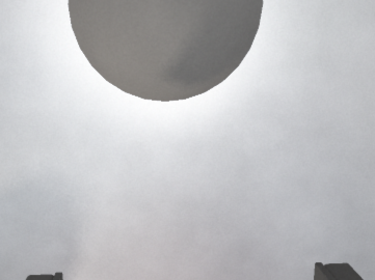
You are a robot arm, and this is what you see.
Pixel (x=155, y=149) appears at a camera distance of 7.3 inches.
From the viewpoint of this photo, pixel (x=322, y=65) is 7.2 inches away.
The range from the camera to pixel (x=42, y=103) is 7.0 inches.
Pixel (x=42, y=196) lies at roughly 7.4 inches from the camera.
A string stretched from pixel (x=343, y=36) to pixel (x=42, y=196) would measure 6.2 inches.
As far as I can tell, pixel (x=270, y=204) is 7.8 inches from the camera.
The range from the camera to pixel (x=343, y=36) is 7.1 inches.
